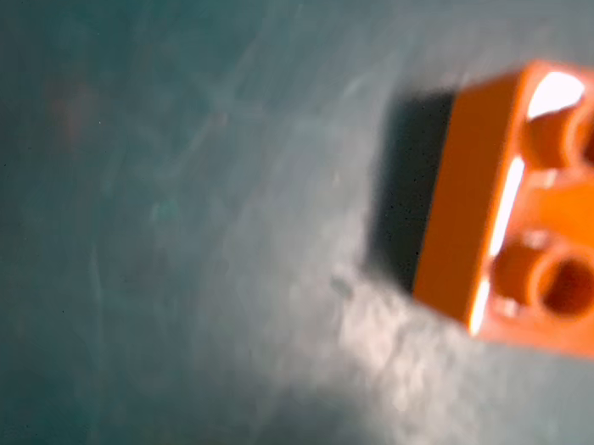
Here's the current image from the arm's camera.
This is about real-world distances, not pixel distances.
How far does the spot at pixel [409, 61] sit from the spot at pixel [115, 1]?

4 centimeters

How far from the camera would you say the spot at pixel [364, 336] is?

9 centimeters

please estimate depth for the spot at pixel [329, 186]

9 centimeters

